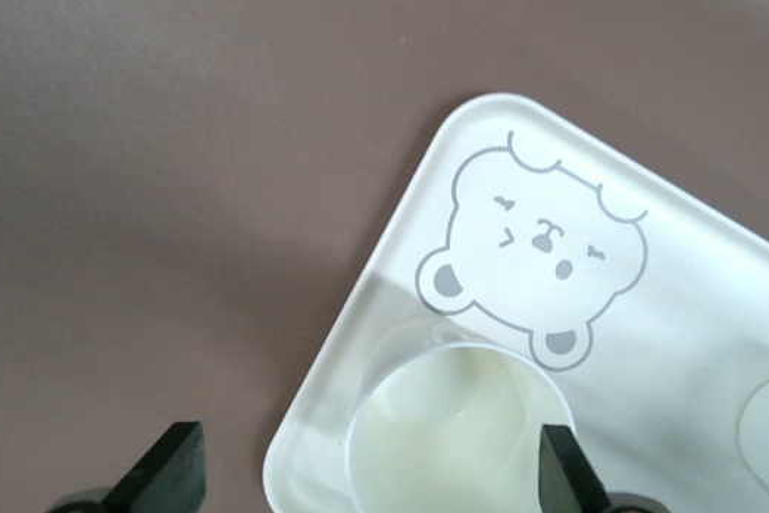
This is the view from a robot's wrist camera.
Input: What left-right and up-down translation of the end effector aligns it with the tray near (528, 234), leaving depth alone?
A: right by 66 mm, down by 56 mm B: right by 66 mm, up by 56 mm C: left by 66 mm, down by 56 mm D: left by 66 mm, up by 56 mm
Output: B: right by 66 mm, up by 56 mm
Input: Is the cup near (453, 410) less than 50 mm from where the fingers end?
A: Yes B: No
Output: B: No
Input: Approach-axis distance from fingertips to the tray near (528, 234), please.
A: 105 mm B: 184 mm
Output: A: 105 mm
